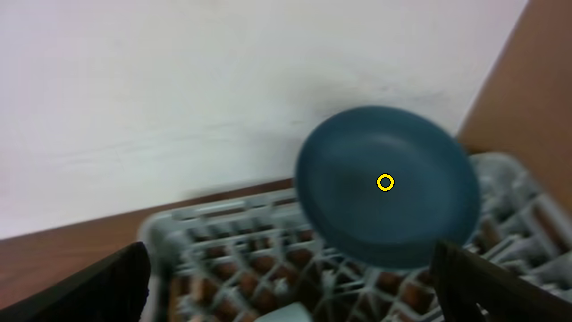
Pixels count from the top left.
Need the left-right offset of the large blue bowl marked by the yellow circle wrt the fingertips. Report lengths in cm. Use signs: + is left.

-12.4

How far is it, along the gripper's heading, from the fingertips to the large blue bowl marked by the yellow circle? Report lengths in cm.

24.4

